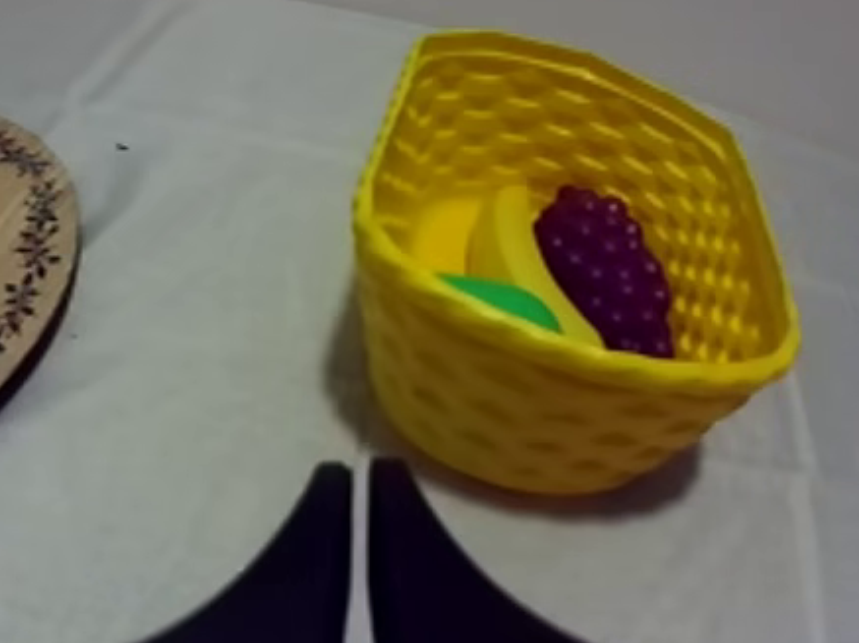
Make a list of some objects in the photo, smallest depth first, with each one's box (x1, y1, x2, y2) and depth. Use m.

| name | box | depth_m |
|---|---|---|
| yellow plastic basket | [354, 31, 800, 494] | 0.262 |
| purple toy grapes | [535, 185, 674, 358] | 0.375 |

